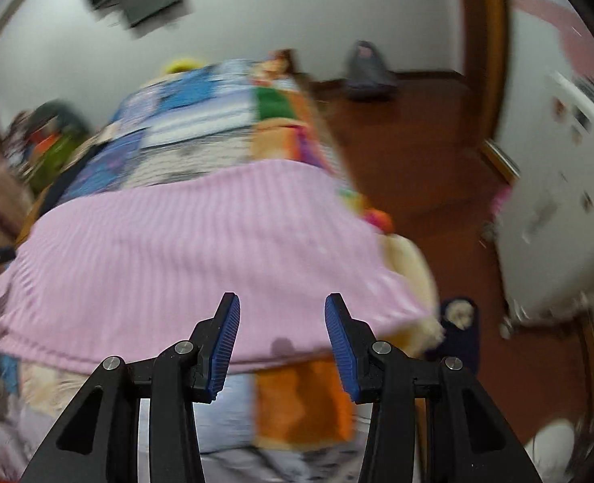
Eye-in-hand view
Out of the wooden floor at (429, 167) and the spot at pixel (145, 146), which is closer in?
Answer: The spot at pixel (145, 146) is closer to the camera.
